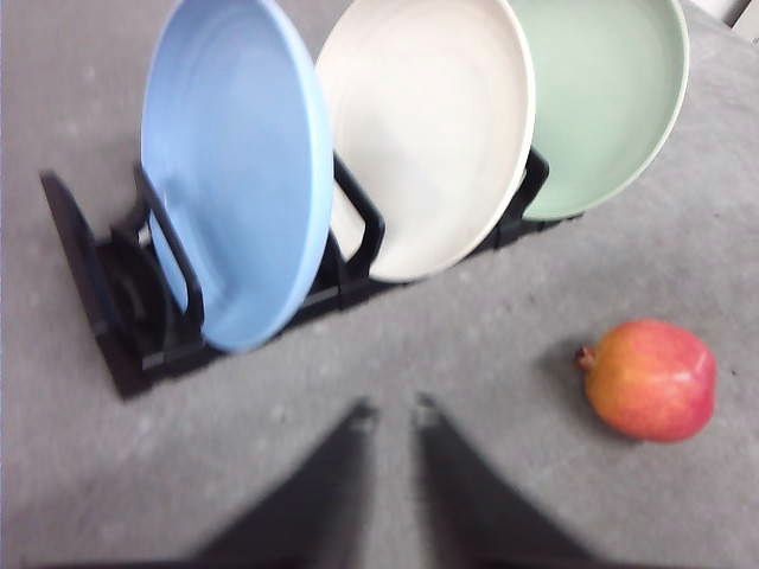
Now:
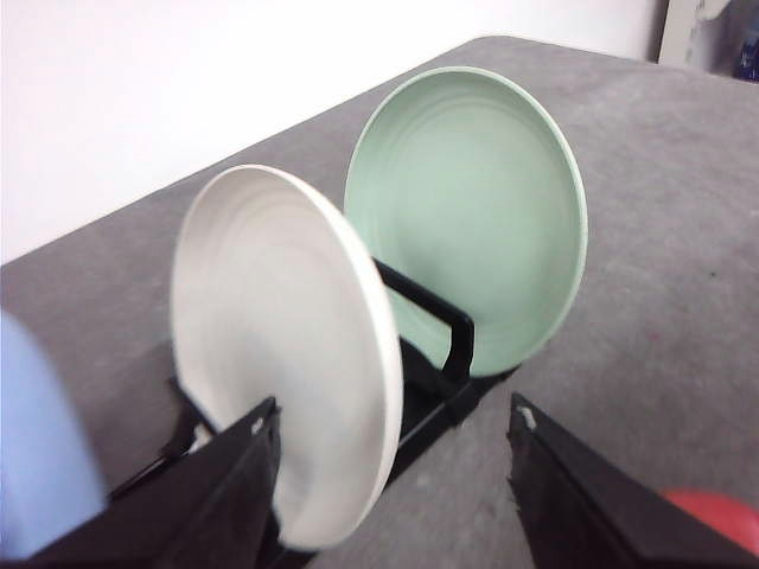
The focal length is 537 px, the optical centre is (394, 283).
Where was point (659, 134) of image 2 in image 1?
[717, 95]
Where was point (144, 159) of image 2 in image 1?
out of view
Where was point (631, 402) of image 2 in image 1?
[627, 277]
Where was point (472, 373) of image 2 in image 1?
[525, 214]
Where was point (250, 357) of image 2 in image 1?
[370, 134]
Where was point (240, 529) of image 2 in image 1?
on the gripper
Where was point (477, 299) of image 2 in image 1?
[548, 160]
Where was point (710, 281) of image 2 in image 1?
[713, 219]
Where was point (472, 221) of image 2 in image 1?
[572, 94]
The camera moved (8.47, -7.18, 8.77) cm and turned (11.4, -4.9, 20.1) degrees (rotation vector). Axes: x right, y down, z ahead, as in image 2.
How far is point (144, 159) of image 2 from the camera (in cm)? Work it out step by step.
Same point in image 1: out of view, so can't triangulate
Depth: about 62.0 cm
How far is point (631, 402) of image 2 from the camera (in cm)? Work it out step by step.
Same point in image 1: (627, 277)
Lens distortion: small
Without the rotation = (627, 277) rotated by (-11.4, 4.9, -20.1) degrees = (685, 292)
Disparity in y = 292 - 402 = -110 px
Pixels from centre = 292 - 283 = 9 px
Depth = (focal length * move down - pixels from centre * move ahead) / disparity = (537 * (-7.18) - 9 * 8.77) / (-110) = (-3855.66 - 78.93) / (-110) = -3934.59 / (-110) = 35.8 cm
